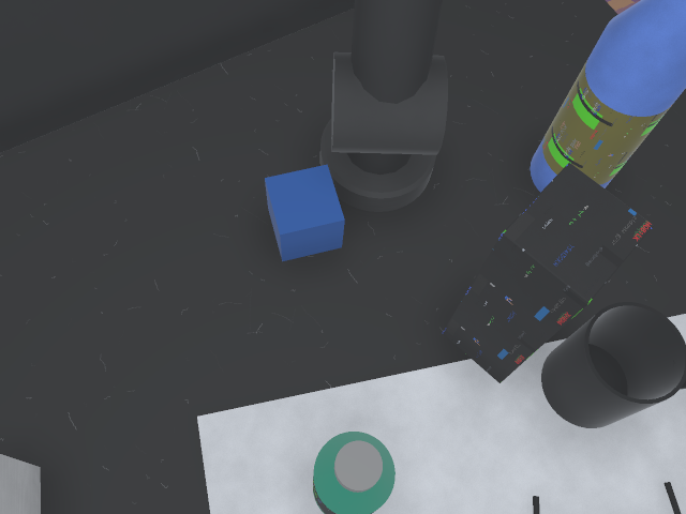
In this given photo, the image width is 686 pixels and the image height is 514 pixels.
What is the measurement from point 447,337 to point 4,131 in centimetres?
48.3

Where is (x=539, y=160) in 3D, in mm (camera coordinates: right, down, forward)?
(190, -94, 657)

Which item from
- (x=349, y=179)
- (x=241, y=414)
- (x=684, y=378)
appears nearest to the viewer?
(x=684, y=378)

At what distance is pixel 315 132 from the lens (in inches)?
27.25

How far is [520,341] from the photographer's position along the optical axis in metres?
0.51

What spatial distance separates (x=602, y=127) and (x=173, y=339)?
40.6 cm

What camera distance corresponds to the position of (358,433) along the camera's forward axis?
1.548 ft

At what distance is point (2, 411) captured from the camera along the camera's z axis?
0.57 metres

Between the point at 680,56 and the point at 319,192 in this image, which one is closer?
the point at 680,56

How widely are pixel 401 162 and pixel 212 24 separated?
259 millimetres

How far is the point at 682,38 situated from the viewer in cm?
47.5

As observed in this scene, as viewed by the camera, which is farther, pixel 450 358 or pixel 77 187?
pixel 77 187

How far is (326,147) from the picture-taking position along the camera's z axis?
644 mm

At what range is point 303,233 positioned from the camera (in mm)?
592

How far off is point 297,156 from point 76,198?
8.49 inches

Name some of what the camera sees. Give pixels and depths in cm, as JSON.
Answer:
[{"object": "box", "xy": [543, 271], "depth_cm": 41.7}, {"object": "bottle", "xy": [353, 474], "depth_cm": 42.2}, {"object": "cube", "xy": [304, 212], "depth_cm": 59.0}]

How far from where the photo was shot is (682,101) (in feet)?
2.39

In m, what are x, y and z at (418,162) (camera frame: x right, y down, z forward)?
(0.071, -0.090, 0.642)
